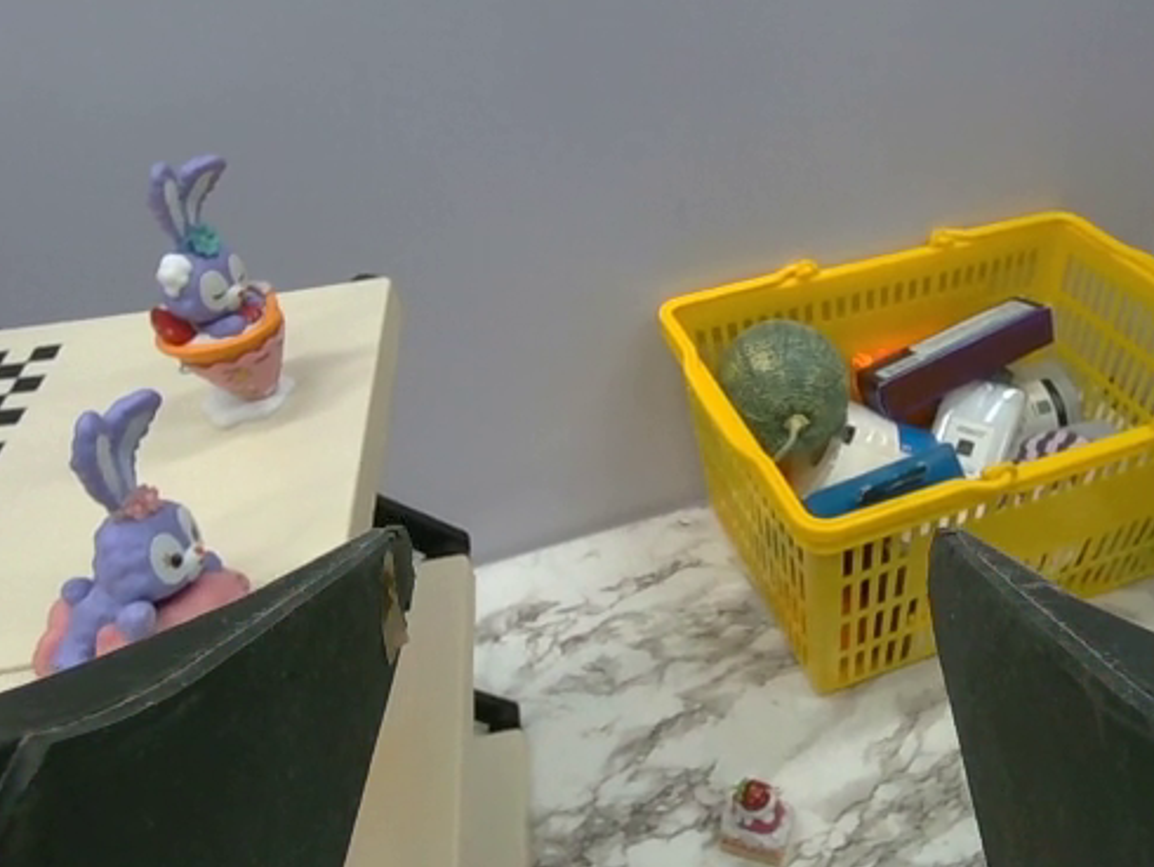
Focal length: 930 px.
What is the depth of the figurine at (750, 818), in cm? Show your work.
Real span: about 4.7 cm
Endpoints: (726, 812), (790, 830)
Span in pixels = sqrt((790 - 726)^2 + (830 - 812)^2) = 66 px
Distance = focal length * real span / span in pixels = 930 * 4.7 / 66 = 66.2 cm
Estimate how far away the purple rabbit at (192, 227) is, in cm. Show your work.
Real span: about 6.5 cm
Endpoints: (177, 170), (221, 334)
Span in pixels = sqrt((221 - 177)^2 + (334 - 170)^2) = 170 px
Distance = focal length * real span / span in pixels = 930 * 6.5 / 170 = 35.6 cm
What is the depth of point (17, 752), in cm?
6.7
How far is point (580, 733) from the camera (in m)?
0.764
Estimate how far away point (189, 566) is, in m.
0.284
